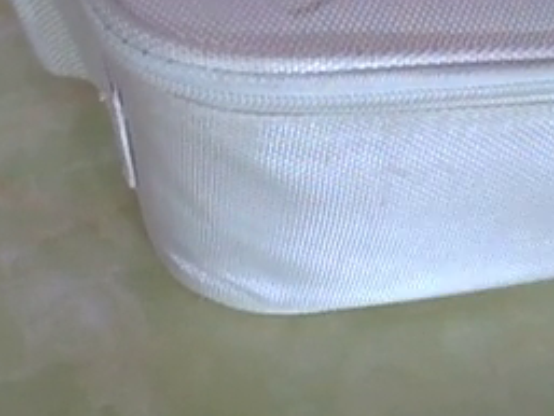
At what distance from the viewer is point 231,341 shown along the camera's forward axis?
0.24 m

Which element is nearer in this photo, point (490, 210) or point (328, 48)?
point (328, 48)

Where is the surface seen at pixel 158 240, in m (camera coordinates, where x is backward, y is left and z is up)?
(-0.250, 0.033, -0.010)

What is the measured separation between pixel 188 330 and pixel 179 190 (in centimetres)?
4.8

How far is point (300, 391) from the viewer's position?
233 millimetres

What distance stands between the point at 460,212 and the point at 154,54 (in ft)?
0.28

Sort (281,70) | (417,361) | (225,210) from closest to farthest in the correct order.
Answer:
1. (281,70)
2. (225,210)
3. (417,361)

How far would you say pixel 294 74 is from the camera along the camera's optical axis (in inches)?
7.07

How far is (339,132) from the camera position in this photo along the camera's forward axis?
0.628 ft

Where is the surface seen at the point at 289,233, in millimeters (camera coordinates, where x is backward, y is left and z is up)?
(-219, -4, -7)

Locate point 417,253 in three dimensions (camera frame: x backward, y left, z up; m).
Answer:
(-0.229, -0.038, -0.012)

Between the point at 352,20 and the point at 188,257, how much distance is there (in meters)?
0.09

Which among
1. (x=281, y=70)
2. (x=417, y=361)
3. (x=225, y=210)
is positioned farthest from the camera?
(x=417, y=361)

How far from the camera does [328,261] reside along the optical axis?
228 mm

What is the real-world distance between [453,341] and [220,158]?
0.09m

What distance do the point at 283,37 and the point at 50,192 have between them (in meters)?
0.12

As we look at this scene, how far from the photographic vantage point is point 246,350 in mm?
241

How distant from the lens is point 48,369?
238 millimetres

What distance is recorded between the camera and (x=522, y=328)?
0.25 meters

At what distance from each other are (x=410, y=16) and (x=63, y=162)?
14.2cm

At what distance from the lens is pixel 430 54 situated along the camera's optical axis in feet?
0.60

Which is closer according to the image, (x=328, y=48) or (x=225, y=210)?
(x=328, y=48)

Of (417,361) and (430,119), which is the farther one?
(417,361)
